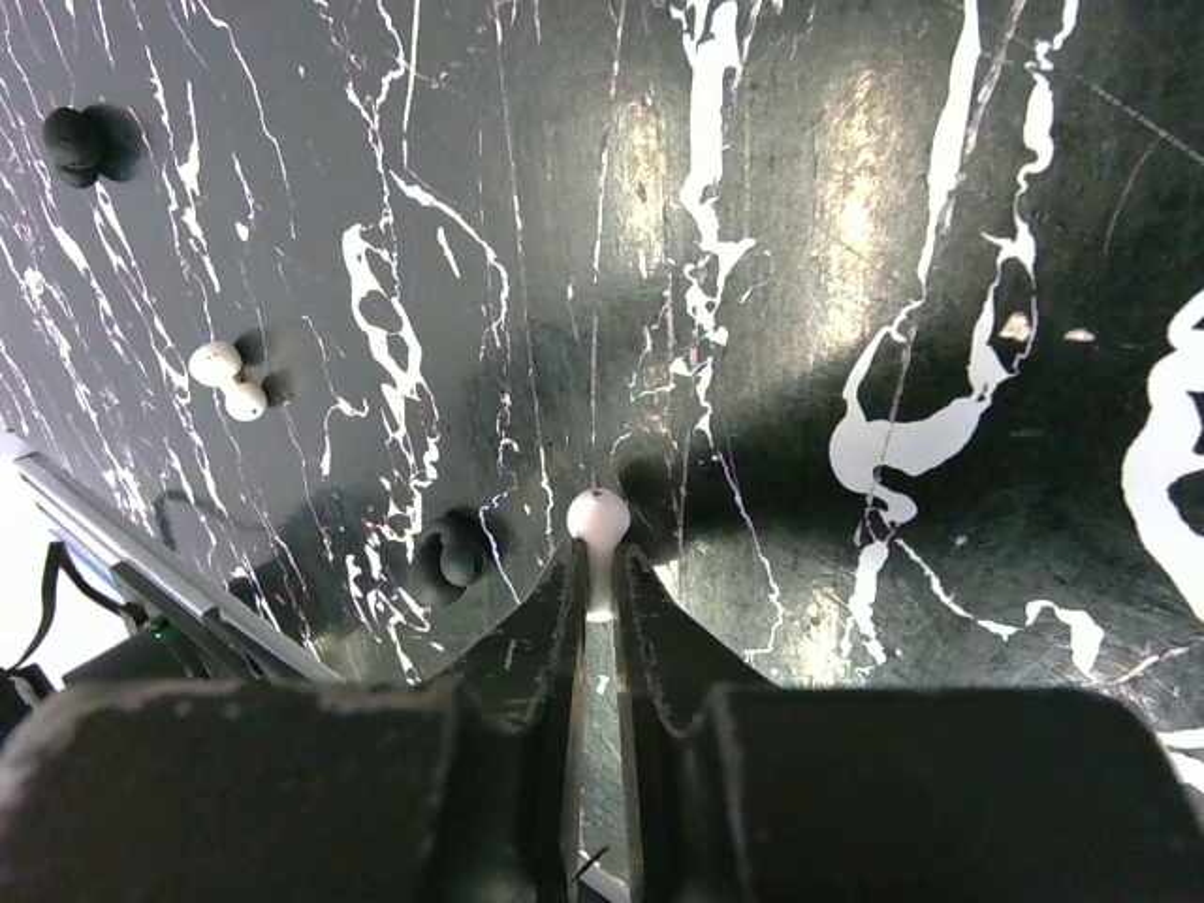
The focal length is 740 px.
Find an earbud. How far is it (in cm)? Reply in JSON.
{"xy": [215, 365], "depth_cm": 24.0}
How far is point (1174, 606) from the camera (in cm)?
9.8
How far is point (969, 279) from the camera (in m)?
0.10
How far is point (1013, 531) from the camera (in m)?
0.11
